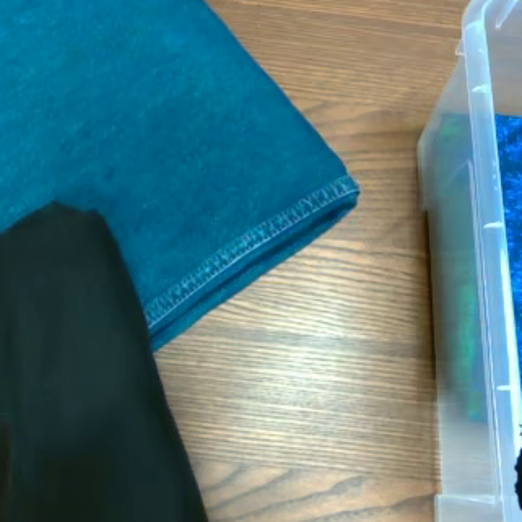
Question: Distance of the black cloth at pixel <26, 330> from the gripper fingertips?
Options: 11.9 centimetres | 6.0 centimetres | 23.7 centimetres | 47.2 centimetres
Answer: 23.7 centimetres

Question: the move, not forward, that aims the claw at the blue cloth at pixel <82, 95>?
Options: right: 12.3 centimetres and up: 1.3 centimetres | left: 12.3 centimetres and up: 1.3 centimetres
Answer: left: 12.3 centimetres and up: 1.3 centimetres

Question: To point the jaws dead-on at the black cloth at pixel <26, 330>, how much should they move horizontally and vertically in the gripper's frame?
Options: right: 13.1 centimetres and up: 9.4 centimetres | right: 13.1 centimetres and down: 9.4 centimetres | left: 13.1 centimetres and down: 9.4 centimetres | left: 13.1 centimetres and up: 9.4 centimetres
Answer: left: 13.1 centimetres and down: 9.4 centimetres

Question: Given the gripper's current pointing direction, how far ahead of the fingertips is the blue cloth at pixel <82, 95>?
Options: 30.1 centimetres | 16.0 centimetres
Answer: 30.1 centimetres

